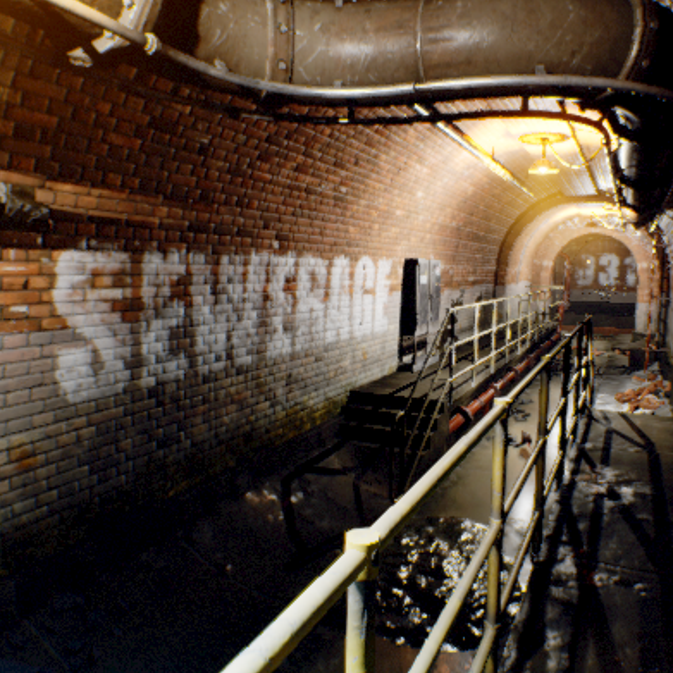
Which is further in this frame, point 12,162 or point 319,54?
point 12,162

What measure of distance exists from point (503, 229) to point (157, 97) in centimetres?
1275

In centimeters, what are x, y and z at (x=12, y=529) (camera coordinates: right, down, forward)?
(-206, 125, 394)

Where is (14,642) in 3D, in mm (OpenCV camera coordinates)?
(-1887, 1833, 3636)

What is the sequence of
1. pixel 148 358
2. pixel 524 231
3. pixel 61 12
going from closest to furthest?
1. pixel 61 12
2. pixel 148 358
3. pixel 524 231

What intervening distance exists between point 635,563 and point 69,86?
14.9ft

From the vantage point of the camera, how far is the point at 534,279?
20.4 m

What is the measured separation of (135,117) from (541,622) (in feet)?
13.4

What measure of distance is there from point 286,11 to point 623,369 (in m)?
13.8

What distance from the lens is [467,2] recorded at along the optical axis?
228 centimetres

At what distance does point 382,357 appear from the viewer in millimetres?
8864

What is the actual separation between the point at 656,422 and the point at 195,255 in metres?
5.44

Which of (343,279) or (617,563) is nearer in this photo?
(617,563)

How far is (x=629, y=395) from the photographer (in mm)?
10827

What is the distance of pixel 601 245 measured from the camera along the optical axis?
32388 millimetres

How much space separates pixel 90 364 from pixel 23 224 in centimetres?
109

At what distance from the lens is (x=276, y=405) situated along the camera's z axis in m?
6.40

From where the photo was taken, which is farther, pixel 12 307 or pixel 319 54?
pixel 12 307

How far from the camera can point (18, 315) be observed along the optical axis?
3.82 meters

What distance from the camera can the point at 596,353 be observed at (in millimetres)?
17328

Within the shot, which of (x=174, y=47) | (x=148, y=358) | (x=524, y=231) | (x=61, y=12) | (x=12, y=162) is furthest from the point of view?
(x=524, y=231)

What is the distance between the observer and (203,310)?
5258 millimetres

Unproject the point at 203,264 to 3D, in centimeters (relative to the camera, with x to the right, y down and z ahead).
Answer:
(-115, -66, 517)
